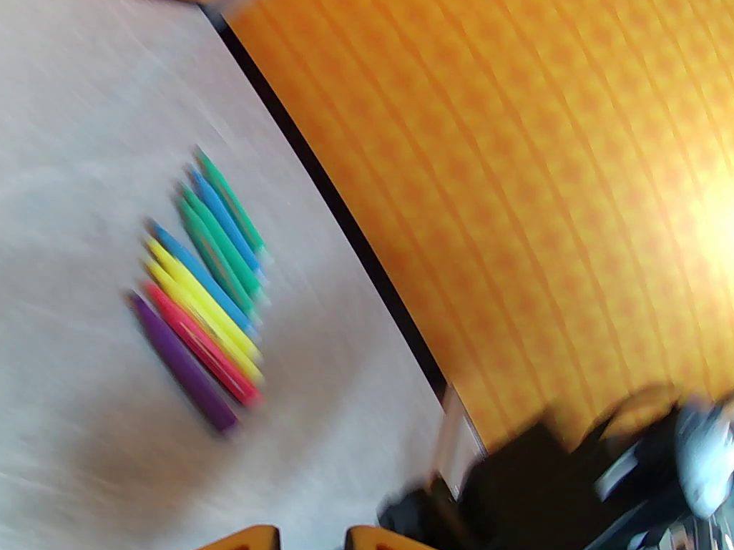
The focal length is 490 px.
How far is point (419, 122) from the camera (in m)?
0.634
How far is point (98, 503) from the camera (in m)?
0.235
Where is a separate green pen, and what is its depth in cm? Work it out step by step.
Location: (246, 275)
Edges: (184, 183), (257, 293)
Apparent size = sqrt((257 - 184)**2 + (293 - 183)**2) = 132 px
Actual size ~ 11.7 cm
Depth = focal length * actual size / apparent size = 490 * 11.7 / 132 = 43.4 cm
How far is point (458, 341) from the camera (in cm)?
73.1
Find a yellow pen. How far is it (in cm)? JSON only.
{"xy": [182, 298], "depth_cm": 34.1}
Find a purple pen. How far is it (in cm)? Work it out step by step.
Location: (189, 374)
Edges: (128, 293), (229, 429)
Apparent size = sqrt((229 - 128)**2 + (429 - 293)**2) = 169 px
Actual size ~ 11.9 cm
Depth = focal length * actual size / apparent size = 490 * 11.9 / 169 = 34.5 cm
